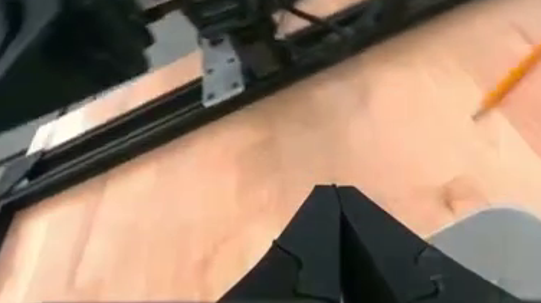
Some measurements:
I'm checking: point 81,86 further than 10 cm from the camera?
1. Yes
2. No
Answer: 1.
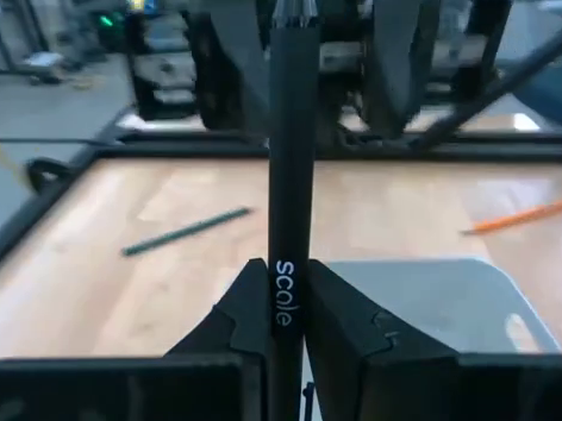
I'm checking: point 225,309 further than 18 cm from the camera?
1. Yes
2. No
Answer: 2.
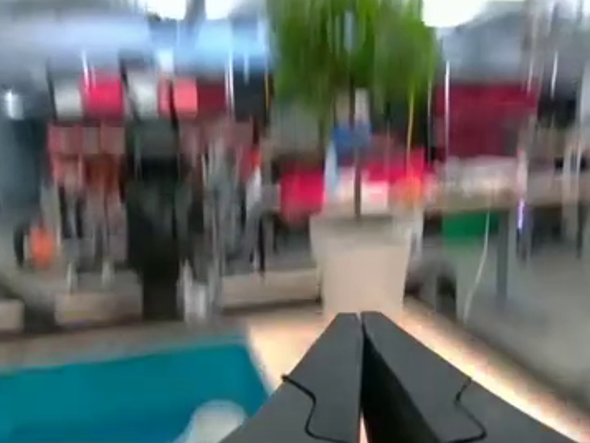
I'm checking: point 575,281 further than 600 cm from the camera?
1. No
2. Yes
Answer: 1.
